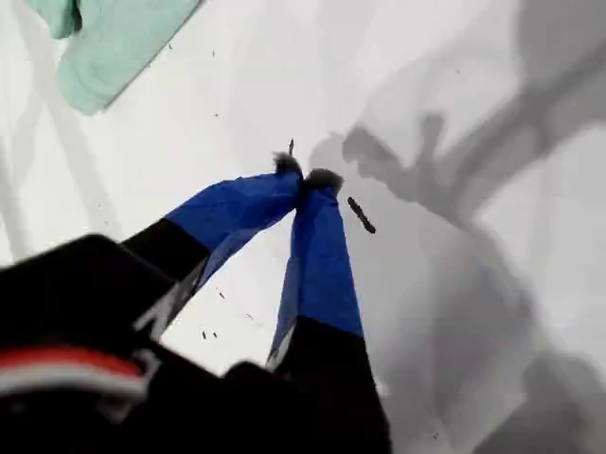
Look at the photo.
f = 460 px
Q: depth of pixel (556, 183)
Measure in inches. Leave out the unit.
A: 6.1
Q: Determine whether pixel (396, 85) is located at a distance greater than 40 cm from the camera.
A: no
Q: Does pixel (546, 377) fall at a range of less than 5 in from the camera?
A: no
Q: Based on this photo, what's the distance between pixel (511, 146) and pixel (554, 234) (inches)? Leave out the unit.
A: 1.3
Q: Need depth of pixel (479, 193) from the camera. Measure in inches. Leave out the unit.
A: 6.7
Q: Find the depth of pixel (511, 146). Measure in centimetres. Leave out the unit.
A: 16.2
